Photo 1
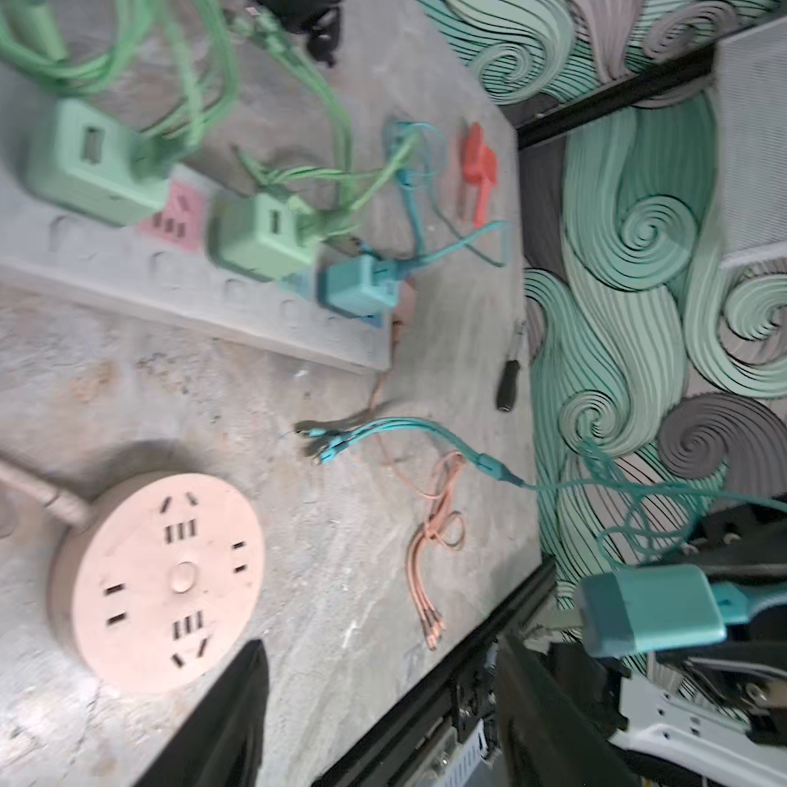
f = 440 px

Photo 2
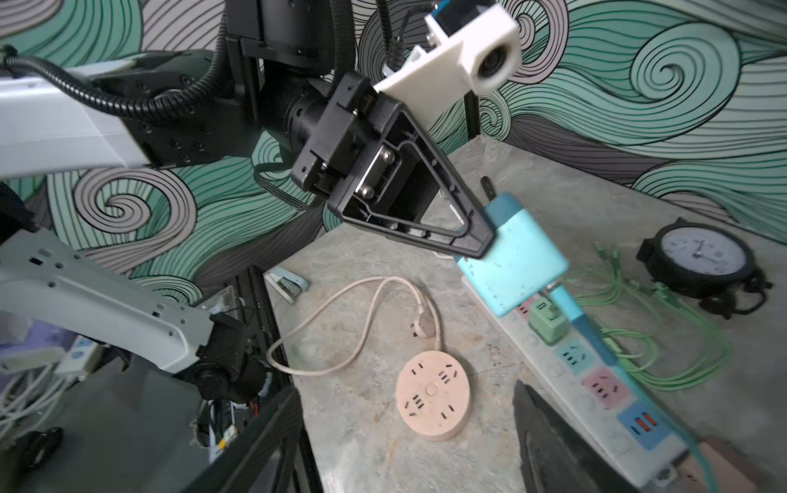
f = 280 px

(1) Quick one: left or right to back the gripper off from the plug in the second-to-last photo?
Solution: right
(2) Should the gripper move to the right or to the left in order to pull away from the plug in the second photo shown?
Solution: left
